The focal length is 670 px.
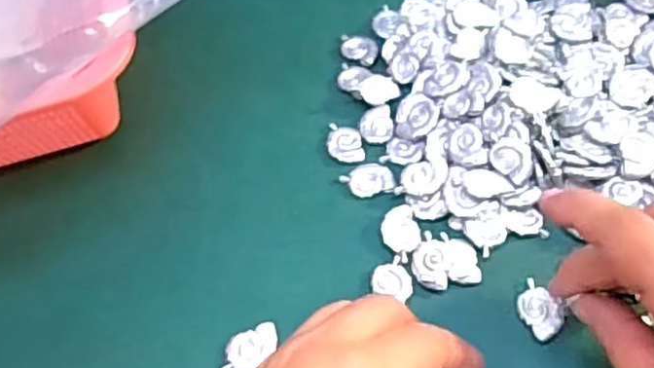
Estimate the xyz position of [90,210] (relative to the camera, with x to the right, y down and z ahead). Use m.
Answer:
(-0.125, 0.014, 0.362)

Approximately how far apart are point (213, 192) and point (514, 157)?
156 mm

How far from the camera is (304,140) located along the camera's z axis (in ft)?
1.210

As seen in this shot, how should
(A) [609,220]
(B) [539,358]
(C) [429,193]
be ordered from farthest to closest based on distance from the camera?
(C) [429,193]
(B) [539,358]
(A) [609,220]

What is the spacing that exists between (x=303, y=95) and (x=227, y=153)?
55 millimetres

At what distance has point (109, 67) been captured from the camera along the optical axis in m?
0.316

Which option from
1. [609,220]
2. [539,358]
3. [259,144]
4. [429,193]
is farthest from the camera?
[259,144]

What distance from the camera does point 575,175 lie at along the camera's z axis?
0.322 meters

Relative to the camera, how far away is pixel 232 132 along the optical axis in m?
0.376

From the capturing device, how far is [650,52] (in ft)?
1.206

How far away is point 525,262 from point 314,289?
10.1 centimetres

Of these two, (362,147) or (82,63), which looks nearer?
(82,63)

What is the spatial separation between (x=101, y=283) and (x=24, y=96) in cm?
10.0

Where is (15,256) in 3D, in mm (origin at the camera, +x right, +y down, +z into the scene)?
(-161, 37, 355)

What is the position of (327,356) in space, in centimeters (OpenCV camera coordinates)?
(0.0, 5.6, 22.4)

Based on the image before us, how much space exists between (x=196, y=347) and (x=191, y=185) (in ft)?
0.286

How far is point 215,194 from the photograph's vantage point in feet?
1.174

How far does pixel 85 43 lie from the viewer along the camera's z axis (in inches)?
12.23

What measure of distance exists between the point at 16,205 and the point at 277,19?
0.182 metres

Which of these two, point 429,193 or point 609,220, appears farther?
point 429,193

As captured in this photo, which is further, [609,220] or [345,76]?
[345,76]

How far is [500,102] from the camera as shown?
33.8 centimetres

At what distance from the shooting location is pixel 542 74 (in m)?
0.357
